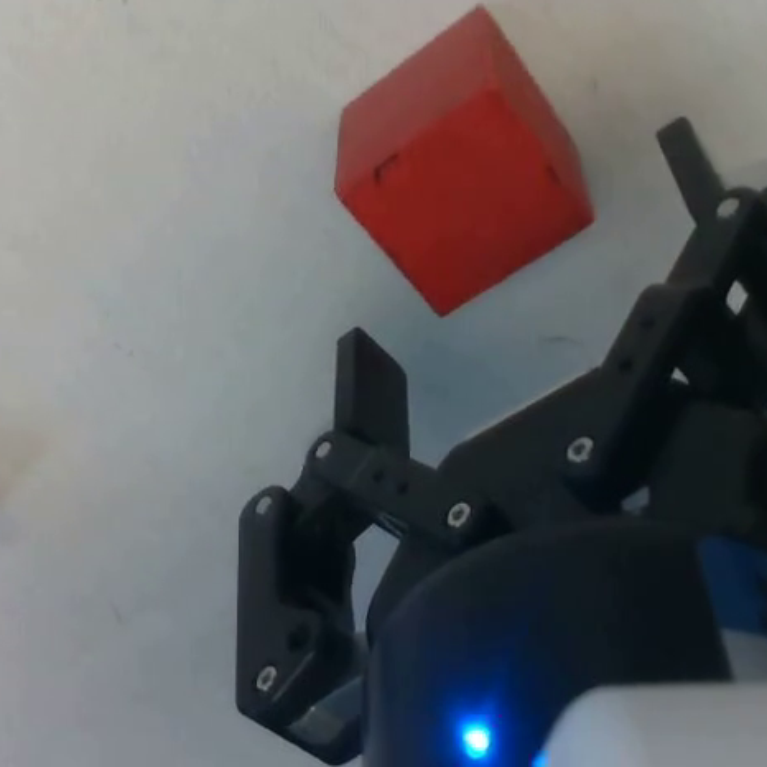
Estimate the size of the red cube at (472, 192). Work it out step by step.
Actual size ≈ 6.6 cm
Edges: (392, 71), (521, 267)
Size in pixels = √((521 − 392)² + (267 − 71)²) = 235 px
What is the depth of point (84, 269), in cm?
32.5
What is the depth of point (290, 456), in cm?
37.7
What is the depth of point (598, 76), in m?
0.28
